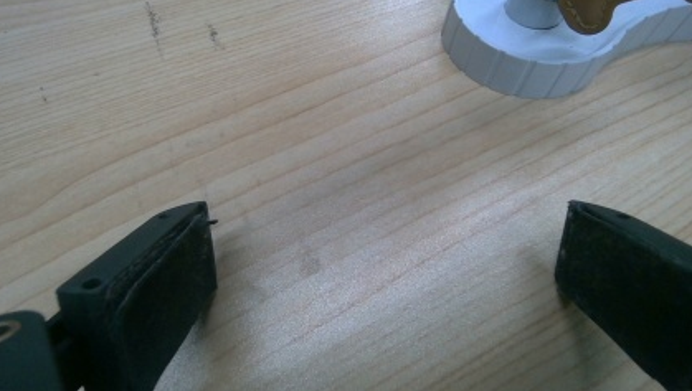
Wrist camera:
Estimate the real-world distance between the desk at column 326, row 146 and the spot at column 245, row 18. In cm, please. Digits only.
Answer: 6.9
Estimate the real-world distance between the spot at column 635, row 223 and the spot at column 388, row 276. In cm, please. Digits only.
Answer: 5.4
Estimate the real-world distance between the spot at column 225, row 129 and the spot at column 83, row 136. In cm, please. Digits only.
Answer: 4.6
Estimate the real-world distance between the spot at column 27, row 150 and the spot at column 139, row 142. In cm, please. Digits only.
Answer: 3.5
